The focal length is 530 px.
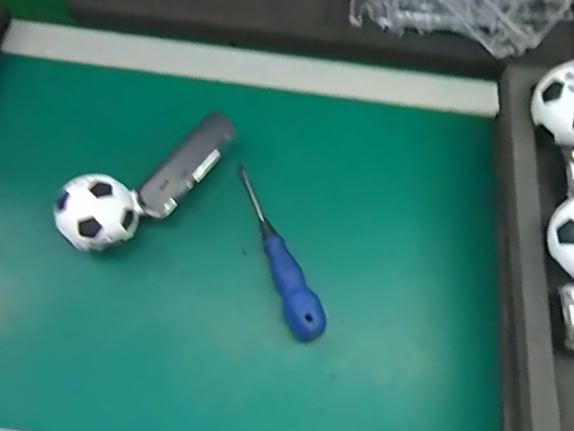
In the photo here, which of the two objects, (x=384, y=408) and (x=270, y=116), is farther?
(x=270, y=116)

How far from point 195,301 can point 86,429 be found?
141 millimetres

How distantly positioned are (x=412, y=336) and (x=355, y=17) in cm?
32.6

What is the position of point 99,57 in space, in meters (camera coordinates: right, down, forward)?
(-0.198, -0.167, 0.560)

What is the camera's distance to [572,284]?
37.1 centimetres

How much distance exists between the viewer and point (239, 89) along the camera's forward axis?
53.5 centimetres

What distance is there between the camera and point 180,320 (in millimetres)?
478

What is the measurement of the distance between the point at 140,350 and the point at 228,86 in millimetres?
268

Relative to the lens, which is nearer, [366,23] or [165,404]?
[165,404]

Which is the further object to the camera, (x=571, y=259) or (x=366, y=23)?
(x=366, y=23)

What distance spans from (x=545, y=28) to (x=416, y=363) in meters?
0.37

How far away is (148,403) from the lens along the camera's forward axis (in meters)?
0.46

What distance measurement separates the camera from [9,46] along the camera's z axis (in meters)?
0.55

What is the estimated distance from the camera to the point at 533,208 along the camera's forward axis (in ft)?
1.33

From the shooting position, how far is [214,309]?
475 millimetres

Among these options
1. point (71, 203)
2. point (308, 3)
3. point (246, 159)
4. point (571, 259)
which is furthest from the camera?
point (308, 3)

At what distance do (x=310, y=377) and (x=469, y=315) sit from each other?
0.476 ft

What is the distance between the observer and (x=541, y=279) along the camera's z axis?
385 millimetres

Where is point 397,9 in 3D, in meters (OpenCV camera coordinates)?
(0.116, -0.216, 0.558)

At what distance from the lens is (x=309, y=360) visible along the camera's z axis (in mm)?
458

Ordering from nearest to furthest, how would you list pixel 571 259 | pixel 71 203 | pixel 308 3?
pixel 571 259, pixel 71 203, pixel 308 3

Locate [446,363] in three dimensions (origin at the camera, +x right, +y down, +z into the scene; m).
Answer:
(0.135, 0.125, 0.448)

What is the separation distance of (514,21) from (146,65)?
394 mm
